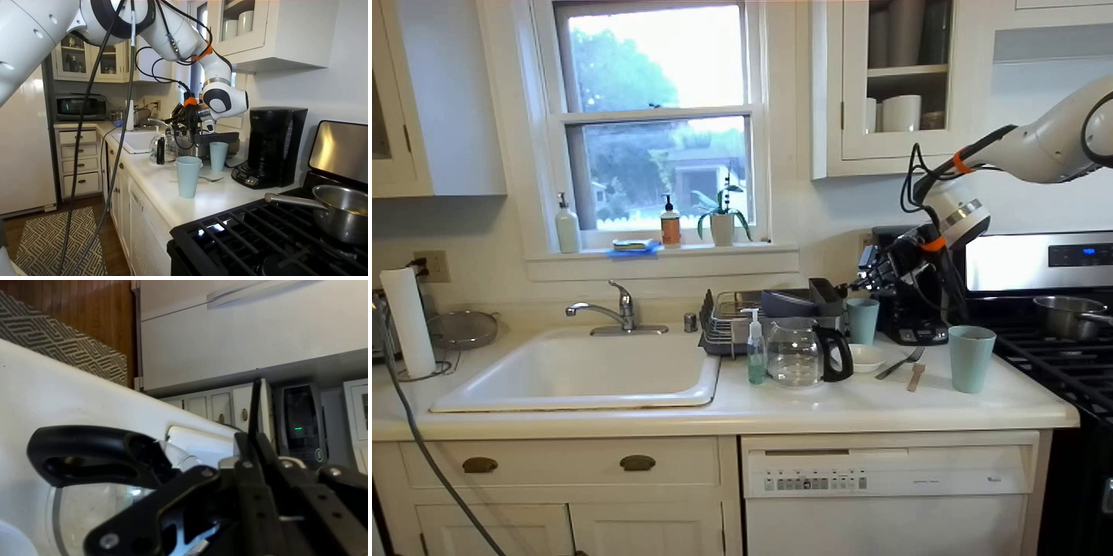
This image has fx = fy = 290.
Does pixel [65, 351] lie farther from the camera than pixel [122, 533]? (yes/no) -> yes
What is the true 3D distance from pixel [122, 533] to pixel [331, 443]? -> about 2.16 meters
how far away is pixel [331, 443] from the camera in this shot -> about 1.98 meters
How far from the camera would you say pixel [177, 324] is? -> about 2.07 meters
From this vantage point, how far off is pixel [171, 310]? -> about 2.11 meters
